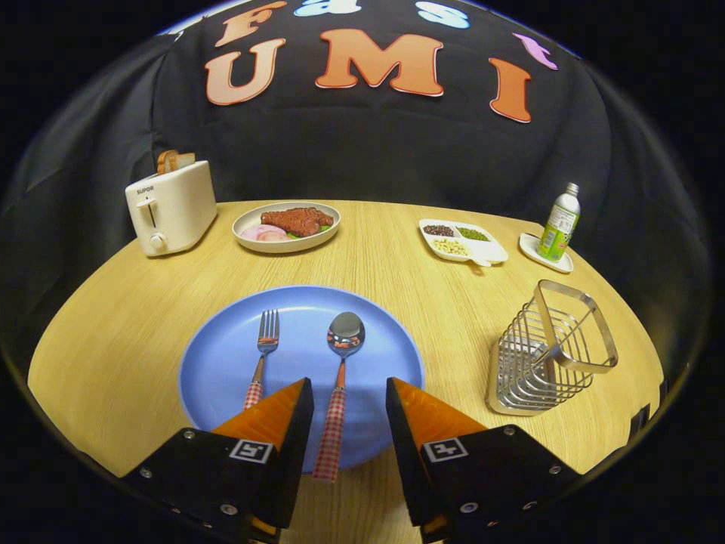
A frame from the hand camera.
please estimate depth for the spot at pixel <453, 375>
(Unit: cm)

19.9 centimetres

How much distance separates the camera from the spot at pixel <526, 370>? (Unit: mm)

130 millimetres

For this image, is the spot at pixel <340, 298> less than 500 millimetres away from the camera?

yes

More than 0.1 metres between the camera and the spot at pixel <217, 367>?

yes

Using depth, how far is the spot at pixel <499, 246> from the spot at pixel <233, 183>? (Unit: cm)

76.6 centimetres

